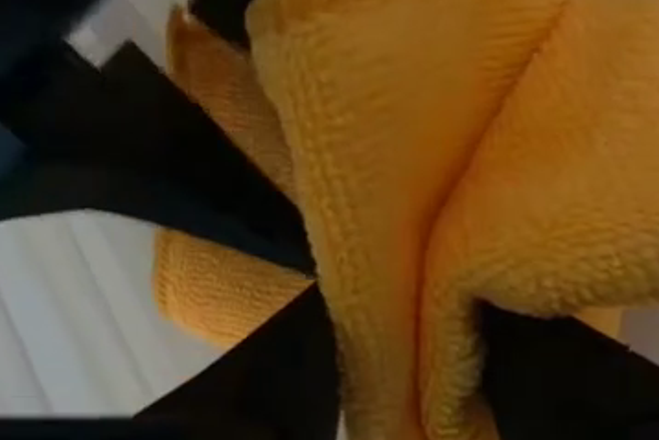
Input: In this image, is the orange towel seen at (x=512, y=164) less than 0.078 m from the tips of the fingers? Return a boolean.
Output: True
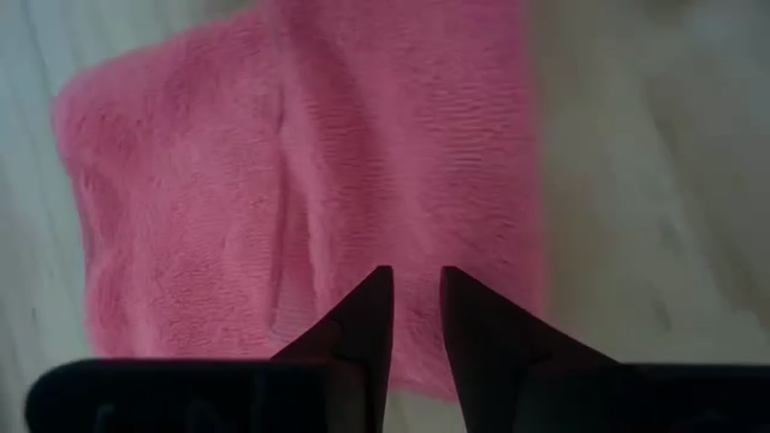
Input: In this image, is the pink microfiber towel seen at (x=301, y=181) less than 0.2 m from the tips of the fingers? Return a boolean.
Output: True
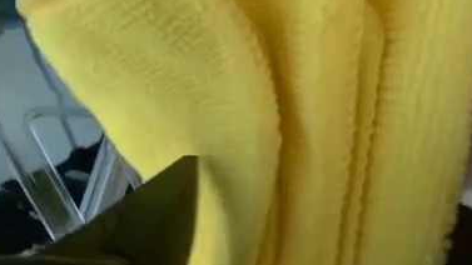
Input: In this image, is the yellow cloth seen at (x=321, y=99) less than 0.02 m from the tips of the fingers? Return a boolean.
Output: False
